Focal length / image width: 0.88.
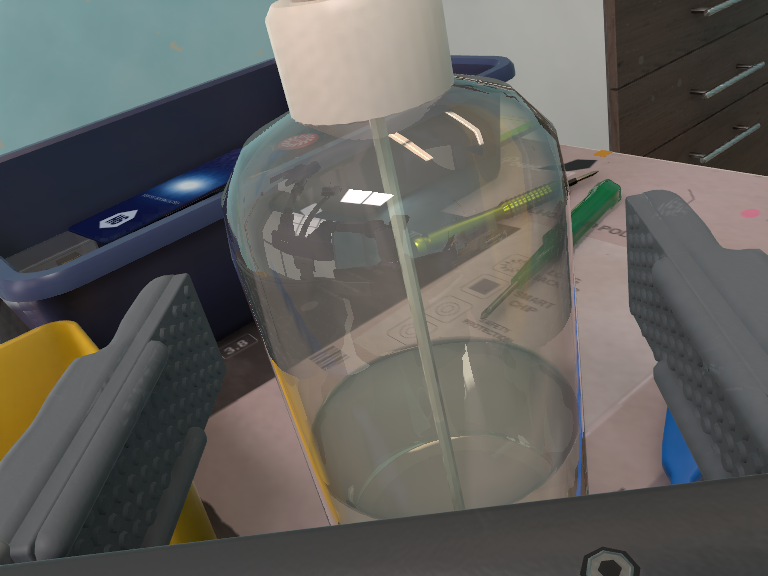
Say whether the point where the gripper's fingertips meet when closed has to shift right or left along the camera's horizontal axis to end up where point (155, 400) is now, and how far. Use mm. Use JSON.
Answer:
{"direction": "left", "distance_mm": 48}

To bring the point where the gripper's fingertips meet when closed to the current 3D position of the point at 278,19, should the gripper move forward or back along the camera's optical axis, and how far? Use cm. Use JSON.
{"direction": "back", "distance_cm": 4.3}

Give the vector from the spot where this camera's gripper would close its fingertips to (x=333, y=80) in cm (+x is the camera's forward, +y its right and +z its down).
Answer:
(-4.3, -1.4, -3.4)

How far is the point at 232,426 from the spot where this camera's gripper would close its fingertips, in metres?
0.15

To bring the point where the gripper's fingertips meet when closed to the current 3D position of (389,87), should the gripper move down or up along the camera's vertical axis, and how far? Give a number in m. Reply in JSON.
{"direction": "up", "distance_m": 0.033}

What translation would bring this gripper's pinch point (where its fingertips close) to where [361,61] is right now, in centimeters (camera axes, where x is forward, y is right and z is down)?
(-4.5, -0.9, -3.7)

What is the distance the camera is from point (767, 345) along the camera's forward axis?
0.09m

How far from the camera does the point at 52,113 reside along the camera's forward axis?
45.48 inches

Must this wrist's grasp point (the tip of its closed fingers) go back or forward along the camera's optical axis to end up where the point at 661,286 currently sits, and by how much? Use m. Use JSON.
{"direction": "back", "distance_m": 0.040}

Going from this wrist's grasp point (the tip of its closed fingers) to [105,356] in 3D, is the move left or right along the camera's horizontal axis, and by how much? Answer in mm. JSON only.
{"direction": "left", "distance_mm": 57}

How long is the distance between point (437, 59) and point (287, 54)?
0.03 m

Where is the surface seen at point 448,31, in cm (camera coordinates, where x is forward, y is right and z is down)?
(137.9, 13.1, -51.9)

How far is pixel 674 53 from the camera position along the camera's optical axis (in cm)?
120.2

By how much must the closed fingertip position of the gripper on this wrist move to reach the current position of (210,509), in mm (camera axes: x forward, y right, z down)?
(85, -66, 77)

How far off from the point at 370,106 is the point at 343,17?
1.4cm

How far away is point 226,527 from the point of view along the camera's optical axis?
0.754 ft

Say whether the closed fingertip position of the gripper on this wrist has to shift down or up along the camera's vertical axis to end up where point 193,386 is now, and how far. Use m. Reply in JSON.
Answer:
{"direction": "down", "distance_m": 0.021}

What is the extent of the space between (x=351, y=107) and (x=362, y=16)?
14mm

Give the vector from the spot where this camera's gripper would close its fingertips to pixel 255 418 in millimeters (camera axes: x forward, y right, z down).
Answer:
(124, -58, 53)

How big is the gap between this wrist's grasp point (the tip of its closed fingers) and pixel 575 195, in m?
0.27
